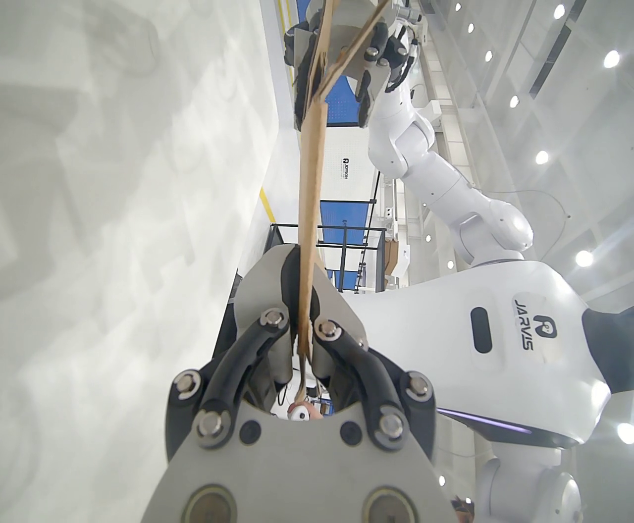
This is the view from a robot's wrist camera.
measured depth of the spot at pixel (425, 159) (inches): 18.2
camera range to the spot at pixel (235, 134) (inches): 14.5
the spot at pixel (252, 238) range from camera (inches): 78.0
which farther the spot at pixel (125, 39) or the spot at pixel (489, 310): spot at pixel (489, 310)
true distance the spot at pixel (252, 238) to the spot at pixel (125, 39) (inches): 72.3
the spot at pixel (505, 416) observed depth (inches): 12.1
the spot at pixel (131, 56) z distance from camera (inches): 6.9
